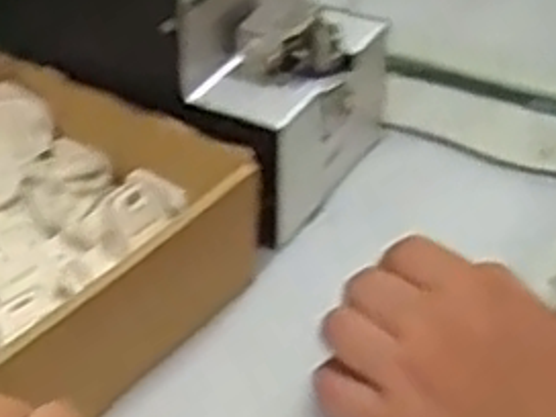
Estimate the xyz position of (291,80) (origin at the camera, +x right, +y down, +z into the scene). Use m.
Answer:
(0.007, -0.065, 0.595)

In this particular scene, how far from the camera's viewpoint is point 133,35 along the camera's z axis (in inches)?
22.45

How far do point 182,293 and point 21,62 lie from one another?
0.522 feet

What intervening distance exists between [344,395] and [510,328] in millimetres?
73

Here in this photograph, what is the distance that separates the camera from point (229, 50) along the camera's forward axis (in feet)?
2.008

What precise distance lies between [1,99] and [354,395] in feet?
0.860

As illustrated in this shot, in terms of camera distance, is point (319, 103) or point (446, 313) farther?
point (319, 103)

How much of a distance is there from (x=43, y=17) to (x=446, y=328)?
0.860ft

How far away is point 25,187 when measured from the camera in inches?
23.99

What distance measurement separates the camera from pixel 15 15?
600 mm

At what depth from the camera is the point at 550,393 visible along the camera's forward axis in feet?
1.519

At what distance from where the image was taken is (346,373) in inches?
19.48

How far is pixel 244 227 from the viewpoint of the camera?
56.9cm

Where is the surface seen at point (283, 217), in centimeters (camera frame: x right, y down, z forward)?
(0.3, 0.5, 59.9)

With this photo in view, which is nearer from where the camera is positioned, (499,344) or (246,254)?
(499,344)

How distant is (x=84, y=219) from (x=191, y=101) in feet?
0.258

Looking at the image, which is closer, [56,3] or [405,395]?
[405,395]

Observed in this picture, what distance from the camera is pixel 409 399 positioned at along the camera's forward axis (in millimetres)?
477

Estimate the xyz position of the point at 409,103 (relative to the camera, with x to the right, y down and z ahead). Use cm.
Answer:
(8.2, -6.6, 73.2)

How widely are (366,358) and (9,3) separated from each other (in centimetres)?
26.6

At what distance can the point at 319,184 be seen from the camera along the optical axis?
24.30 inches
